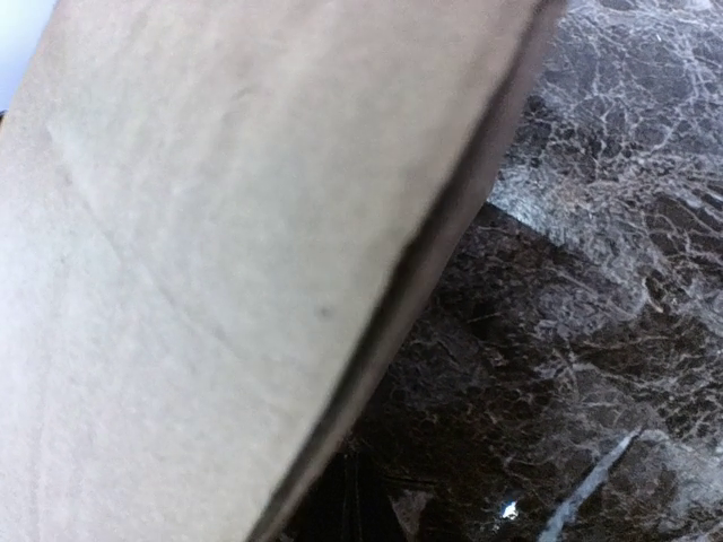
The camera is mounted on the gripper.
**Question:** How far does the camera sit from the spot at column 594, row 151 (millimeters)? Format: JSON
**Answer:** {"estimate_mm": 84}

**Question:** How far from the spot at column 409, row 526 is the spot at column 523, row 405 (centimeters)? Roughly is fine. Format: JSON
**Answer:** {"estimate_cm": 5}

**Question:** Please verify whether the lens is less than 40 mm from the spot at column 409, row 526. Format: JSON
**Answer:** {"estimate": false}

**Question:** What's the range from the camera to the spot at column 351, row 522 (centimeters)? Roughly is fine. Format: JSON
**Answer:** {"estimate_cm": 6}

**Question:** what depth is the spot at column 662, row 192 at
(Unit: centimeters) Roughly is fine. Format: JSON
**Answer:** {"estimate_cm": 7}

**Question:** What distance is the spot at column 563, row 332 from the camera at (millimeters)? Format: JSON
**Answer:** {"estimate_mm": 81}

